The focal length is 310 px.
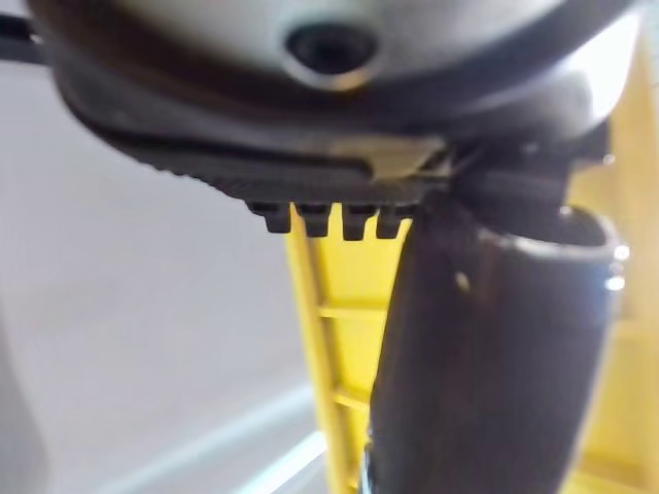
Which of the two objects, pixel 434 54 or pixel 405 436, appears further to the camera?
pixel 405 436

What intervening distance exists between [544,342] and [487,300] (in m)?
0.012

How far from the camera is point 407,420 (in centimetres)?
6.7

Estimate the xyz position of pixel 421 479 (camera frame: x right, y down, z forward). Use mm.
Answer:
(17, 47, 68)

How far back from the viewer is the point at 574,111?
4.6cm

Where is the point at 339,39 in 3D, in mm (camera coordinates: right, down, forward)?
(0, -31, 43)

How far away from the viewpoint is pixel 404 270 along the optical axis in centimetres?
6.7

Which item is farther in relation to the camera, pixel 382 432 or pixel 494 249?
pixel 382 432

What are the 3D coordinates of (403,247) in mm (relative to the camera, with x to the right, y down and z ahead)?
(14, -4, 70)

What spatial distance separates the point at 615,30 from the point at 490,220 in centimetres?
2.9

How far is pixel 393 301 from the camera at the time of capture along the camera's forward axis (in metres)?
0.071

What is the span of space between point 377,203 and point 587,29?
0.150 feet

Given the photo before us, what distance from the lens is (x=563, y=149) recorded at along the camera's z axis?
5.0 cm

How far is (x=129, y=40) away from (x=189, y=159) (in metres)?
0.020

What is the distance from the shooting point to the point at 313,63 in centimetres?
4.5

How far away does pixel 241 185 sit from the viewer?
0.068 meters

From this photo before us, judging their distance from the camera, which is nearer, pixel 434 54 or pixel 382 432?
pixel 434 54

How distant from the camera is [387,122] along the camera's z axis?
46 millimetres

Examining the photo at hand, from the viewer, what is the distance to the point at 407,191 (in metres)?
0.064

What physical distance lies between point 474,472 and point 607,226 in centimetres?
5.3

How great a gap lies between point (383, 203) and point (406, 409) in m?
0.047
